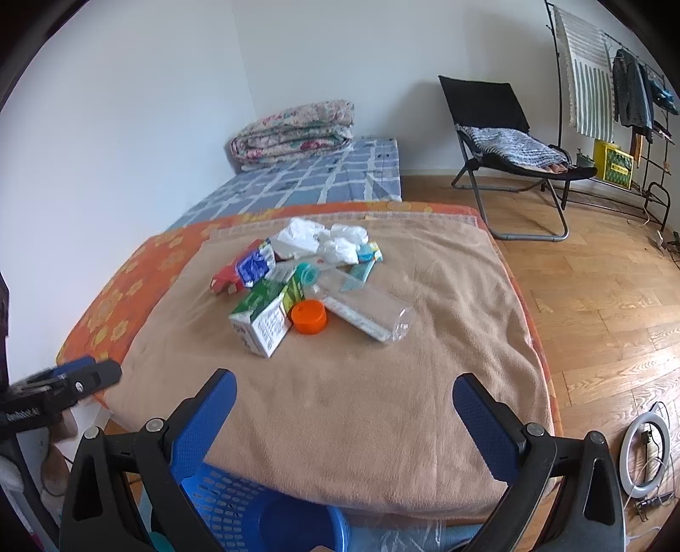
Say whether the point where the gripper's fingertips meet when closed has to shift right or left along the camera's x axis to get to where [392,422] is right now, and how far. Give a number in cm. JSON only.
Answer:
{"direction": "right", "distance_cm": 5.0}

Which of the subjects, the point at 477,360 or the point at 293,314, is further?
the point at 293,314

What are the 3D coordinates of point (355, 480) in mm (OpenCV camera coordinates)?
(13, 181, 209)

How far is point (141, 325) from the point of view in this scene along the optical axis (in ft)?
1.44

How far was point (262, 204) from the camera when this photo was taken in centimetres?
87.0

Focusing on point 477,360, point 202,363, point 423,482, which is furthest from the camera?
point 202,363

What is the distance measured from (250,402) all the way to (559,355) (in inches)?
31.65

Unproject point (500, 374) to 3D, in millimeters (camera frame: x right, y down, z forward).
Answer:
(185, 93, 257)

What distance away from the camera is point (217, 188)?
1.30 meters

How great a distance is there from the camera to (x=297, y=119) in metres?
1.19

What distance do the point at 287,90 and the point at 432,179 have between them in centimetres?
125.3

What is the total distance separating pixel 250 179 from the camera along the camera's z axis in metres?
1.24

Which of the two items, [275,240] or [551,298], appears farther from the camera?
[551,298]

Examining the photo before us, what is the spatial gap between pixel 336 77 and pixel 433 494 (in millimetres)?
2073

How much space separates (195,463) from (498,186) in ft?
6.46

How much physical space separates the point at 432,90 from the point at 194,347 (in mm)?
1964

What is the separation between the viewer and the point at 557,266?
0.82 meters

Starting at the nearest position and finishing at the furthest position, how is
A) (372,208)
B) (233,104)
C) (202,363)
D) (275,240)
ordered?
(202,363), (275,240), (372,208), (233,104)

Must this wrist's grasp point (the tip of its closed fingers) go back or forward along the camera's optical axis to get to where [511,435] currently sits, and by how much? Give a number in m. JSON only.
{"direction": "back", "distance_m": 0.069}

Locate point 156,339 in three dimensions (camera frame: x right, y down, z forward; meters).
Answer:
(-0.336, 0.081, 0.380)

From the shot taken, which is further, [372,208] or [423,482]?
[372,208]

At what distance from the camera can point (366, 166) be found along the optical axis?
1038mm

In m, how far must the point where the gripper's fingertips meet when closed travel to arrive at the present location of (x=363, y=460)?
0.16

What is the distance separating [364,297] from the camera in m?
0.38

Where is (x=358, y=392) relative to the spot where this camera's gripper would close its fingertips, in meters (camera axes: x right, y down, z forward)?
(0.016, 0.072, 0.149)

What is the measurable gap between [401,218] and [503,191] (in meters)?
1.39

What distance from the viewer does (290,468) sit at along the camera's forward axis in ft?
0.73
